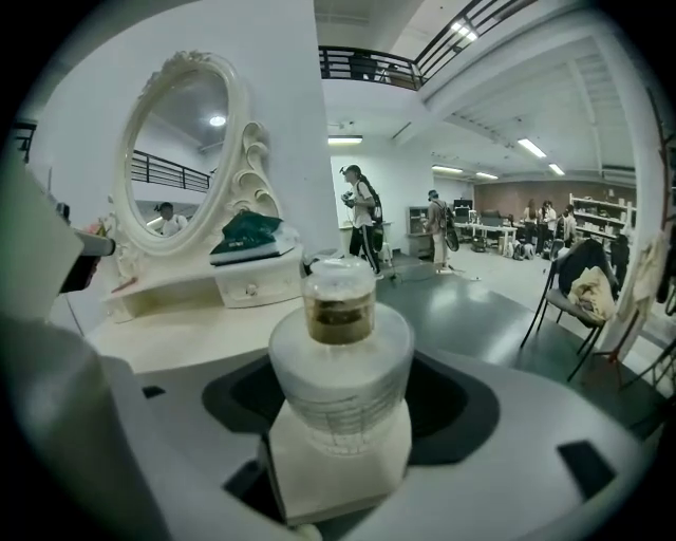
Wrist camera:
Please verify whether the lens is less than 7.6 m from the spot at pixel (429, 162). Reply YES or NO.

YES.

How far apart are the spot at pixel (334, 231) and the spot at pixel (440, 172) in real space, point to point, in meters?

4.83 m.

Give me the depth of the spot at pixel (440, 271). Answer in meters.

2.62 m.

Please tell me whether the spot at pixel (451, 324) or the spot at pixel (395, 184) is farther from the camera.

The spot at pixel (395, 184).

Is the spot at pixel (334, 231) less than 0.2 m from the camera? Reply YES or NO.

NO.

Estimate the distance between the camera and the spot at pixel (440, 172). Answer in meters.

3.54 m.

